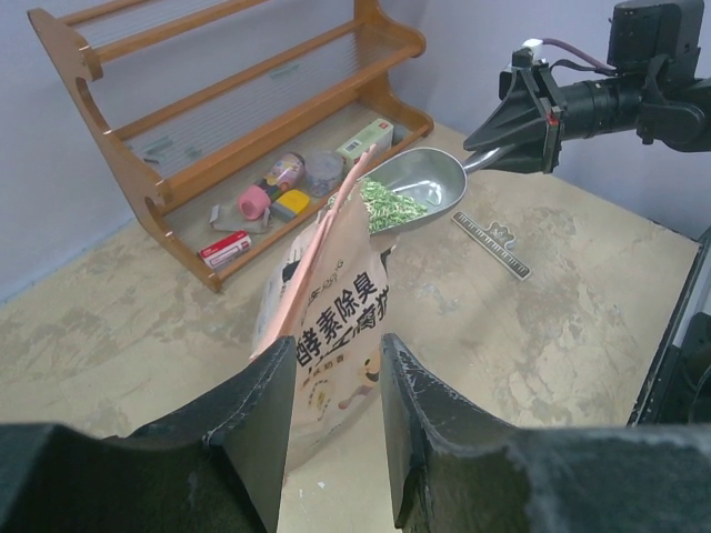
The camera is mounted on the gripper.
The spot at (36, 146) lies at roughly 520 mm from the camera.
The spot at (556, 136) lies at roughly 430 mm from the camera.
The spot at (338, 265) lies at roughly 338 mm from the camera.
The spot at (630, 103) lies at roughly 429 mm from the camera.
